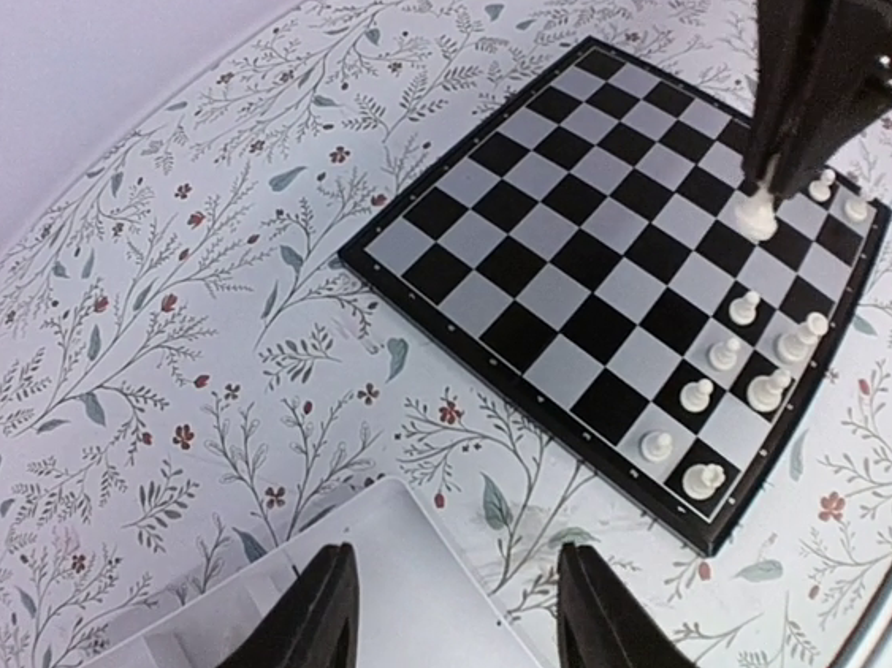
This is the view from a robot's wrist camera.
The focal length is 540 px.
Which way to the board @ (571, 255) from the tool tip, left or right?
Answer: Right.
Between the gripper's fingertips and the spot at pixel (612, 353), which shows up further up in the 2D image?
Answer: The spot at pixel (612, 353).
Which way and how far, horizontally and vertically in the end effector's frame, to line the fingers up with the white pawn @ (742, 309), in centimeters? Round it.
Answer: Right 16 cm, down 4 cm.
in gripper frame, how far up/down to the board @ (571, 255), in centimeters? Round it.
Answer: Down 3 cm.
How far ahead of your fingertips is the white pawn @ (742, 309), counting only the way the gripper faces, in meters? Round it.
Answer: 0.19 m.
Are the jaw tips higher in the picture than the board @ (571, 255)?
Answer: No.
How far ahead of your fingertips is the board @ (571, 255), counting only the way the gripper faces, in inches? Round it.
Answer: 9 in.
